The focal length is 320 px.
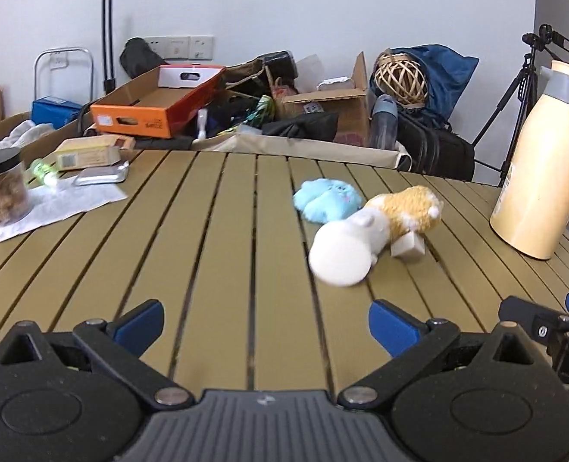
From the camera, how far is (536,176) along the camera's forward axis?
37.8cm

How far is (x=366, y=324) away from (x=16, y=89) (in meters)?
1.549

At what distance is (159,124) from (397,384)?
0.686 meters

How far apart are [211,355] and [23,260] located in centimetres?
25.9

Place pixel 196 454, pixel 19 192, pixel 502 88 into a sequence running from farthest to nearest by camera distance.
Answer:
pixel 502 88 > pixel 19 192 > pixel 196 454

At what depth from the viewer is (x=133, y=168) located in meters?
0.529

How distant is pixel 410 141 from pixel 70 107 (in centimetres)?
113.6

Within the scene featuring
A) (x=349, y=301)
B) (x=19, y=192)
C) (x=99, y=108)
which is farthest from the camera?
(x=99, y=108)

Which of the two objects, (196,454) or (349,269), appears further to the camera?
(349,269)

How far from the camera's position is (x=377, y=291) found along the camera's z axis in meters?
0.327

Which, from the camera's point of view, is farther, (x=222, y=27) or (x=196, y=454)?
(x=222, y=27)

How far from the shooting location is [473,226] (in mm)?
482

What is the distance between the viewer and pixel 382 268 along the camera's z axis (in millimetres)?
363

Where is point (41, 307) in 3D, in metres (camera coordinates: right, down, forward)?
(-0.233, 0.076, 0.239)

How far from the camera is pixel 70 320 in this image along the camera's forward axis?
0.774 feet

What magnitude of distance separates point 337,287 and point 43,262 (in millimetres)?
333

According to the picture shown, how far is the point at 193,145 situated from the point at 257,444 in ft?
2.235

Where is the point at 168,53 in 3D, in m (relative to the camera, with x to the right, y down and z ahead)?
(-0.414, -0.643, 0.982)

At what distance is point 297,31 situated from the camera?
3.220ft

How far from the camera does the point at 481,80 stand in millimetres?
1058

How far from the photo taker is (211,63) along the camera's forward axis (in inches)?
40.33

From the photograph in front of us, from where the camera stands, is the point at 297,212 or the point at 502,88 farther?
the point at 502,88

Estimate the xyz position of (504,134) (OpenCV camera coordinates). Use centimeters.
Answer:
(98.8, -42.0, 114.3)
